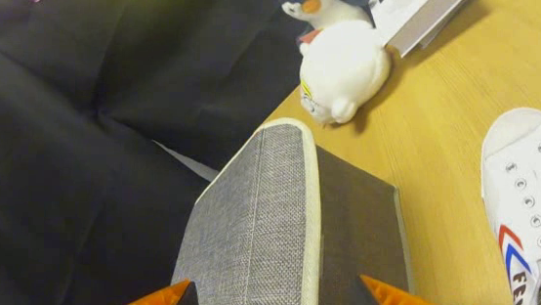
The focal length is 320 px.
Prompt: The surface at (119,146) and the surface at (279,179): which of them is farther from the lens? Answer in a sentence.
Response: From the camera's viewpoint, the farther of the surface at (119,146) and the surface at (279,179) is the surface at (119,146).

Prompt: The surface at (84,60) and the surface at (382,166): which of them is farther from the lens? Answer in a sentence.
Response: From the camera's viewpoint, the farther of the surface at (84,60) and the surface at (382,166) is the surface at (84,60).

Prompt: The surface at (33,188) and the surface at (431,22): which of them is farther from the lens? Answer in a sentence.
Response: From the camera's viewpoint, the farther of the surface at (33,188) and the surface at (431,22) is the surface at (33,188).

